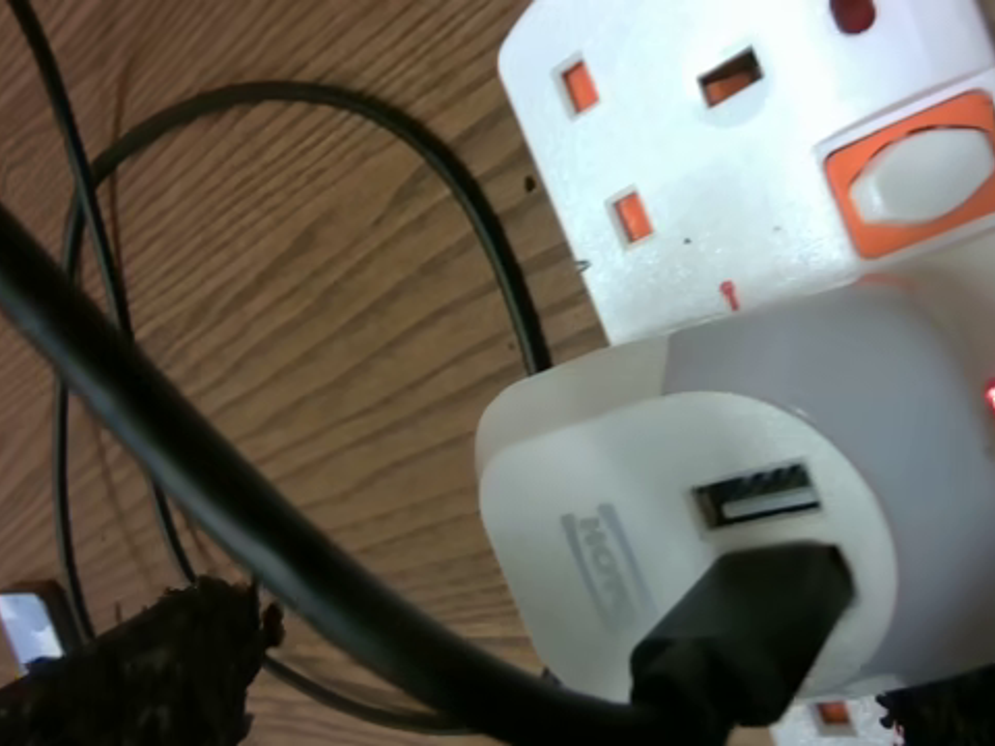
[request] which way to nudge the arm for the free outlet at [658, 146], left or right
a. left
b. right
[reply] b.
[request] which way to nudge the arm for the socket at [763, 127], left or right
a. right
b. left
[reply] a.
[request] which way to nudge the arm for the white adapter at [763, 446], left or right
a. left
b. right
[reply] b.
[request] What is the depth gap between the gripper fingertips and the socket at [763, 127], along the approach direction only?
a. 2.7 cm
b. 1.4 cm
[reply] a.
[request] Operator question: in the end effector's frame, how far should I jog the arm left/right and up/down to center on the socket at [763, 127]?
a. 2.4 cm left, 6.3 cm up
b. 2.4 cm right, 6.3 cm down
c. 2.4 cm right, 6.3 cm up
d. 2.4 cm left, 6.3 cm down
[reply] c.
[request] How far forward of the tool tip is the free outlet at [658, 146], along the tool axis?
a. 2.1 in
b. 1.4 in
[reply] b.
